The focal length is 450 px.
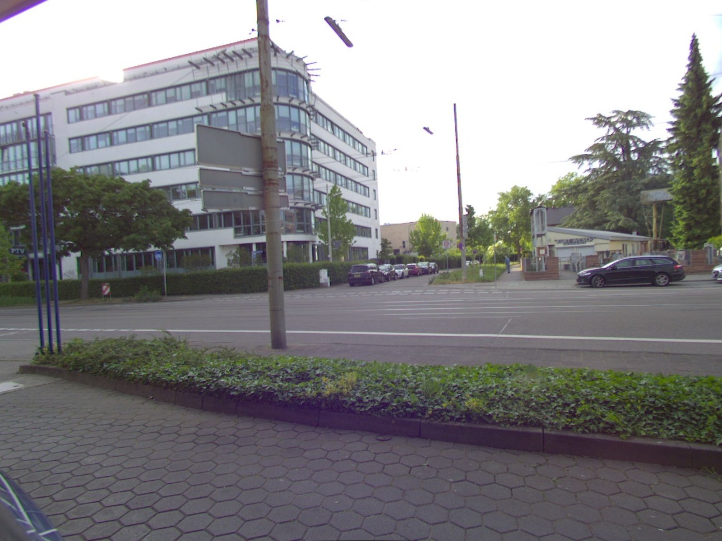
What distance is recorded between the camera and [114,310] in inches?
997

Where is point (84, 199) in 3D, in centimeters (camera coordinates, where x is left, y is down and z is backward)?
(1813, -455, -2980)

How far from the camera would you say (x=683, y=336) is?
8863 millimetres

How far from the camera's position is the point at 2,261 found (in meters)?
42.9

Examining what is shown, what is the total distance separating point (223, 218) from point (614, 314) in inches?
1472

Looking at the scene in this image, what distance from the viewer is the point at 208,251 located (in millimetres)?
47272

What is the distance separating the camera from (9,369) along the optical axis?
8.88 meters

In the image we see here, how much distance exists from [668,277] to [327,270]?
2216 centimetres

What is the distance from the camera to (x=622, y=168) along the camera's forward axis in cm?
7150

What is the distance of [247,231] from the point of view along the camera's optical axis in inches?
1849

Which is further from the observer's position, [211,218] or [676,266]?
[211,218]

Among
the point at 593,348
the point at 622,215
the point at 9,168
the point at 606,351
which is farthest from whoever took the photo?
the point at 622,215

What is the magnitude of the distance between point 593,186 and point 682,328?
7038 centimetres

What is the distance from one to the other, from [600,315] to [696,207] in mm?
35271

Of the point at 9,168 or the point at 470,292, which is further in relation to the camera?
the point at 9,168

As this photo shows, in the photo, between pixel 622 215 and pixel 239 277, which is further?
pixel 622 215

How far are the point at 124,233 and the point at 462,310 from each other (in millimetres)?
25817

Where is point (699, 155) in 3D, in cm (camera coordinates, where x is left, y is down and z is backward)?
(-2817, -935, -3699)

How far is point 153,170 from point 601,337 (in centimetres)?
4532

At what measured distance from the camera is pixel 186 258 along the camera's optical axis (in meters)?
40.6

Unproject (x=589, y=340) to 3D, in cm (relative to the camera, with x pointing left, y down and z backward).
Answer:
(-463, 137, -906)

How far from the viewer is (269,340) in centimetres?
1147

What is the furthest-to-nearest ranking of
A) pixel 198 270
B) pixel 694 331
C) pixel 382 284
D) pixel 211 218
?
pixel 211 218 → pixel 198 270 → pixel 382 284 → pixel 694 331
